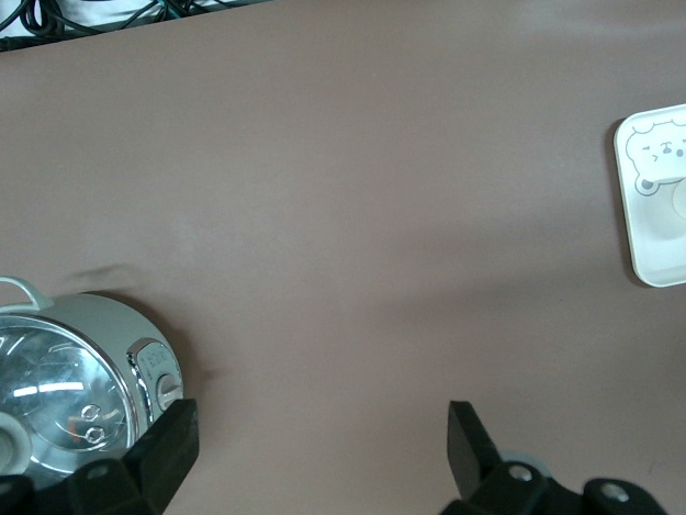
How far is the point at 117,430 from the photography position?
18.97 inches

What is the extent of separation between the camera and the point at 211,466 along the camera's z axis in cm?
55.6

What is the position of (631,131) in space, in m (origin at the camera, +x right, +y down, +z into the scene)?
(0.364, -0.159, 0.528)

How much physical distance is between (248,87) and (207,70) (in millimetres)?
55

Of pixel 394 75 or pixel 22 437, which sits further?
pixel 394 75

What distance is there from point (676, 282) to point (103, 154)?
0.747 m

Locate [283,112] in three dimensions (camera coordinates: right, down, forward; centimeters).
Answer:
(-7.4, -18.2, 53.7)

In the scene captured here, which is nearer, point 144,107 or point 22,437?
point 22,437

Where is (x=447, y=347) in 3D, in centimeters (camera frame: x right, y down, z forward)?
(13.5, 11.6, 54.6)

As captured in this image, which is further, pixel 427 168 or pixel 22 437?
pixel 427 168

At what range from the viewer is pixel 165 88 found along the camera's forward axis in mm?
537

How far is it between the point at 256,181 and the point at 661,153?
0.514 m

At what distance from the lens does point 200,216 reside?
543 millimetres

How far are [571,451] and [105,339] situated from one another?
582mm

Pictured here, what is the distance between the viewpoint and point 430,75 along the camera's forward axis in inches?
20.98

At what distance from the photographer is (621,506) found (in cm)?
9.1

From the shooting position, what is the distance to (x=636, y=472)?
0.550m

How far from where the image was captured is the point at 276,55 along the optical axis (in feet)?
1.752

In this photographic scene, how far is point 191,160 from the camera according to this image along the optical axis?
54.0 cm

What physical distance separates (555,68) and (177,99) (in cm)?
47.8

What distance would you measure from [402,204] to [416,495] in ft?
1.256
